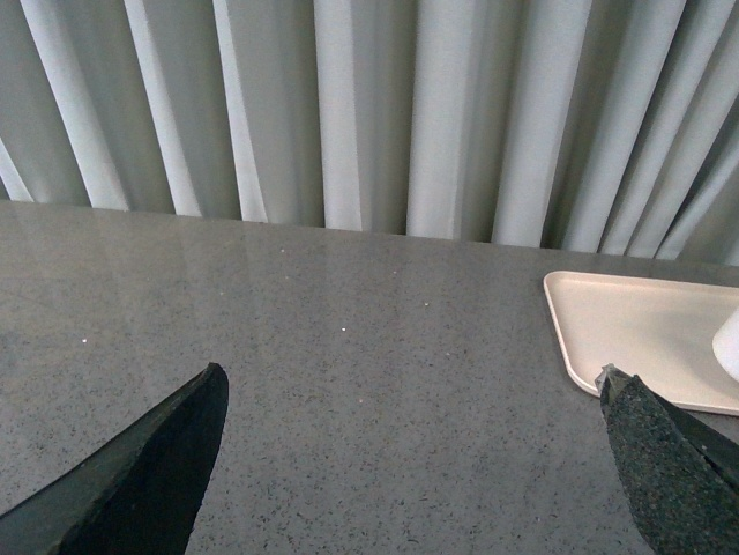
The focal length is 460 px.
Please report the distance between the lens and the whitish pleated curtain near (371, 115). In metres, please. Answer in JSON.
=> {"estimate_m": 0.615}
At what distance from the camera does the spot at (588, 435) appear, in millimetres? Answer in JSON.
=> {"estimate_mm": 387}
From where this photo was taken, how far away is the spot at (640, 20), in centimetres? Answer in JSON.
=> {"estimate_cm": 50.2}
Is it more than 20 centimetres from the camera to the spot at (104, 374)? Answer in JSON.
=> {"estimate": true}
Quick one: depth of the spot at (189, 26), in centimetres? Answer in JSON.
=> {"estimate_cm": 60.1}
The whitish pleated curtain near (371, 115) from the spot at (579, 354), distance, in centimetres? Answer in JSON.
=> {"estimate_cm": 39.3}
